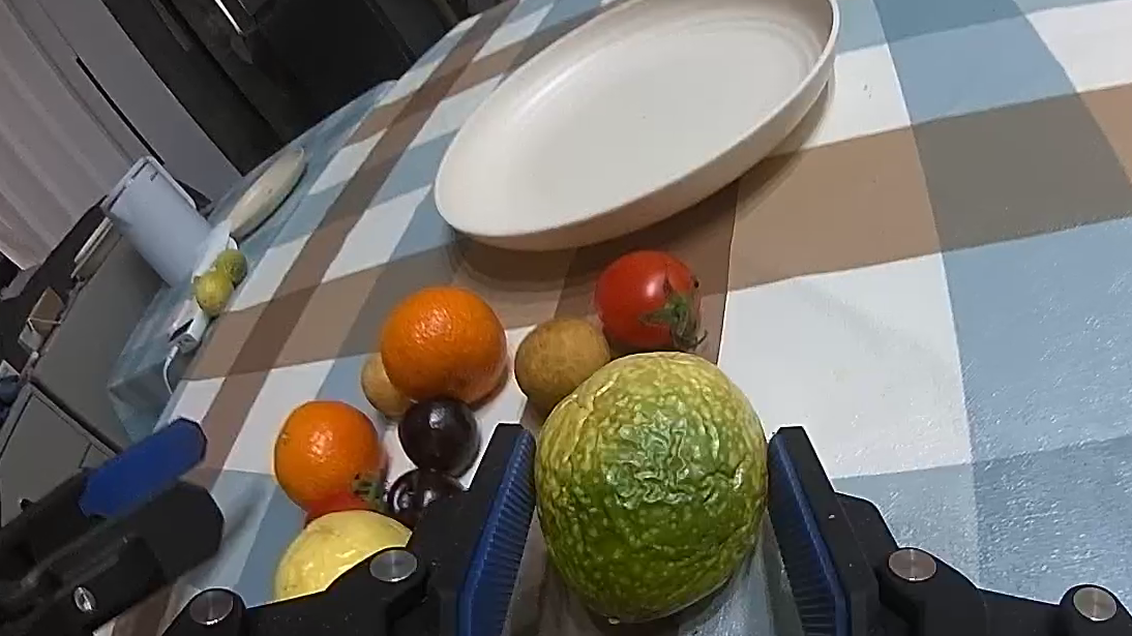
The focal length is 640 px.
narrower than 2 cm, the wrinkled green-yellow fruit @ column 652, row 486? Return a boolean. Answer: False
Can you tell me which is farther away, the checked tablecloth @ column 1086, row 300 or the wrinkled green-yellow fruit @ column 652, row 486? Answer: The checked tablecloth
